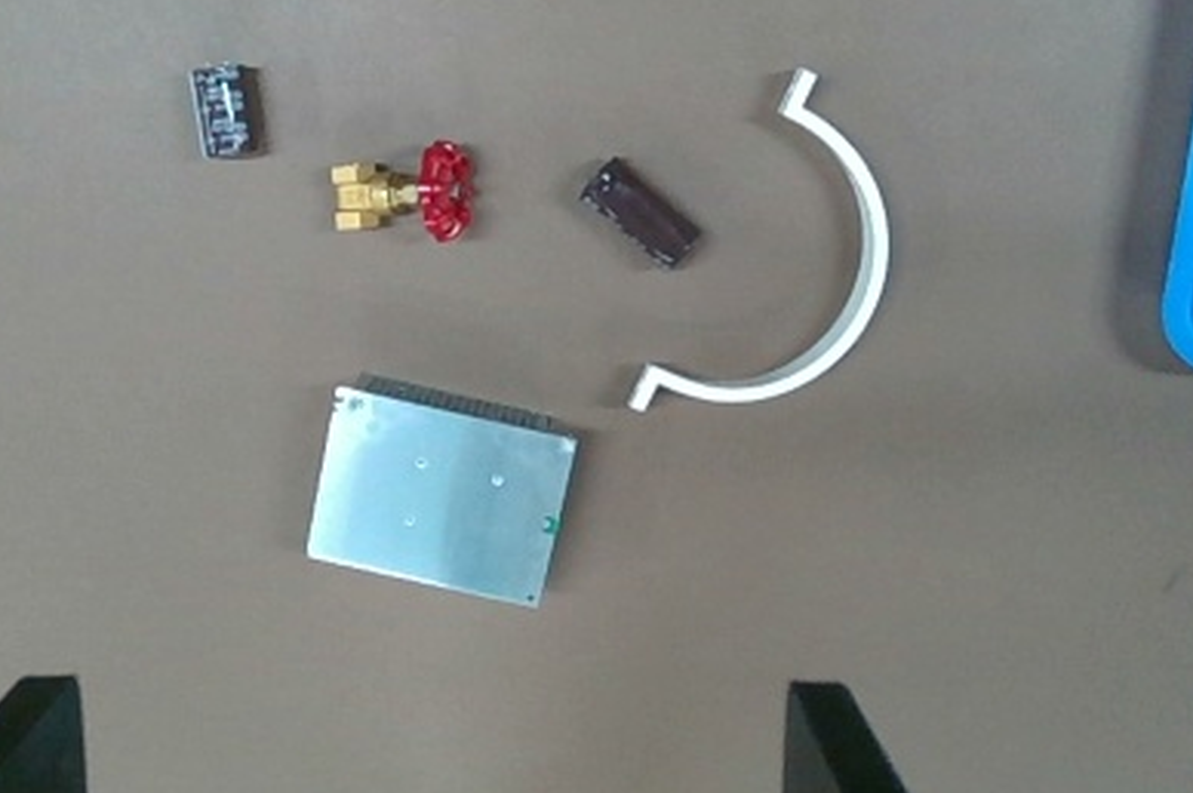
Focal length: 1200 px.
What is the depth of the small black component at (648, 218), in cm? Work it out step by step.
Real size ~ 6.1 cm
Edges: (597, 176), (687, 250)
Size in pixels = sqrt((687 - 597)**2 + (250 - 176)**2) = 117 px
Distance from the camera = focal length * real size / size in pixels = 1200 * 6.1 / 117 = 62.6 cm
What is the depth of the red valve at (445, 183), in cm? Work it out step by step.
Real size ~ 5.0 cm
Edges: (445, 142), (445, 241)
Size in pixels = 241 - 142 = 99 px
Distance from the camera = focal length * real size / size in pixels = 1200 * 5.0 / 99 = 60.6 cm
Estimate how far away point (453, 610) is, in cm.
68.8
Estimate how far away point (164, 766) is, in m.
0.716
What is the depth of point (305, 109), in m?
0.645
